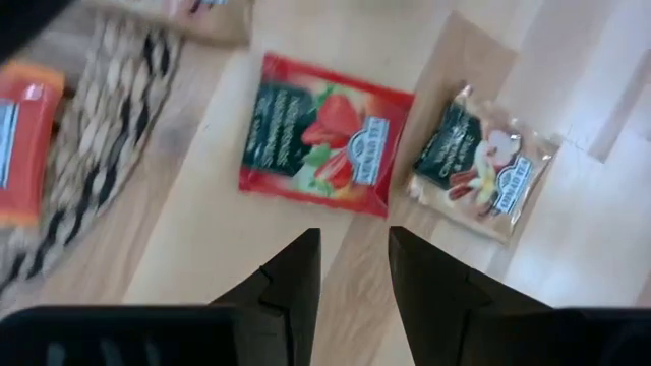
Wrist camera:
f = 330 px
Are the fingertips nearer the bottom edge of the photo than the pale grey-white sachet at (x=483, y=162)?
Yes
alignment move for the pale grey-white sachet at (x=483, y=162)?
Right by 7.6 cm / up by 0.6 cm
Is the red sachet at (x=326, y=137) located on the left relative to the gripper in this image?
Yes
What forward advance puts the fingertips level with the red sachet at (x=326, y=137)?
5.9 cm
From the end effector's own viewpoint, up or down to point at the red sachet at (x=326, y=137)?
Up
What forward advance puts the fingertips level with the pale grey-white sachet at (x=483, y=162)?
8.0 cm
